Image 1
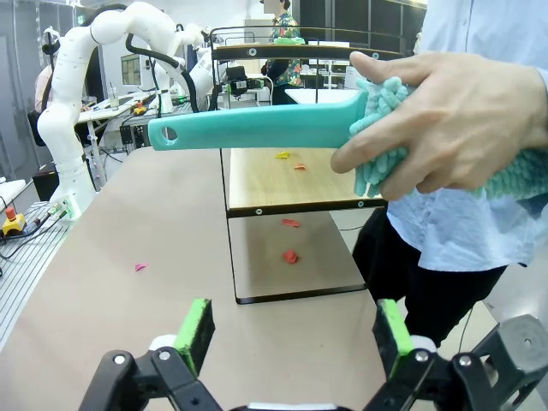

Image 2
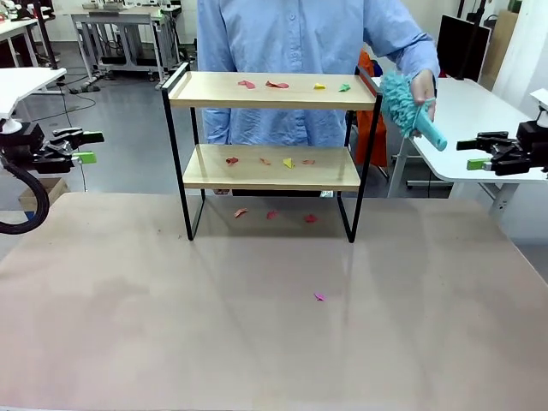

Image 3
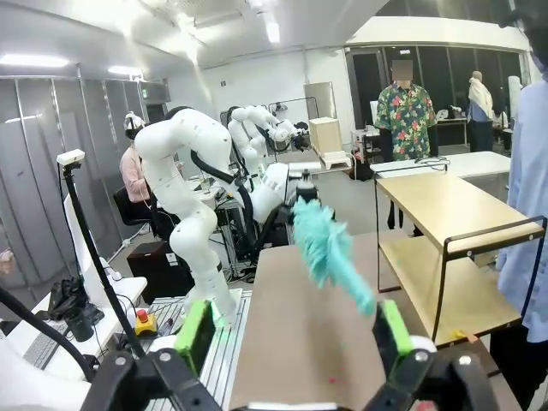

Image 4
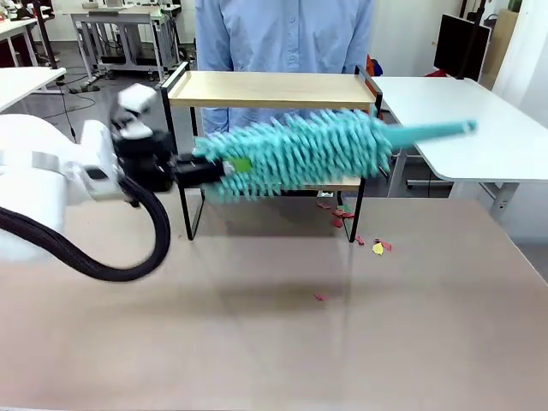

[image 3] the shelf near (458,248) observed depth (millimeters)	350
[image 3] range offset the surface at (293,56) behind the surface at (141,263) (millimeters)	2304
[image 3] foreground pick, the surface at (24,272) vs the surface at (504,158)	surface at (504,158)
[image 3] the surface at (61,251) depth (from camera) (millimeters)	2856
